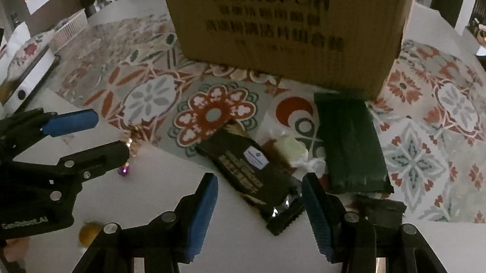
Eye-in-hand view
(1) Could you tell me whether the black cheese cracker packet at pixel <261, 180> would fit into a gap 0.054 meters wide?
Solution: yes
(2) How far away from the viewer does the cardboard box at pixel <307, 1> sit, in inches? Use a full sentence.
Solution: Measured from the camera, the cardboard box at pixel <307, 1> is 5.2 inches away.
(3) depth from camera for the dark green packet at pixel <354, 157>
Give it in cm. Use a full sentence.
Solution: The dark green packet at pixel <354, 157> lies at roughly 13.8 centimeters from the camera.
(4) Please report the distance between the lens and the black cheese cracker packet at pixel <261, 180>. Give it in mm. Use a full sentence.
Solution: The distance between the lens and the black cheese cracker packet at pixel <261, 180> is 134 millimeters.
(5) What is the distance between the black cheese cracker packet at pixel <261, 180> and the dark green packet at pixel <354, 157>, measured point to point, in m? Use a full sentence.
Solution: The distance from the black cheese cracker packet at pixel <261, 180> to the dark green packet at pixel <354, 157> is 0.069 meters.
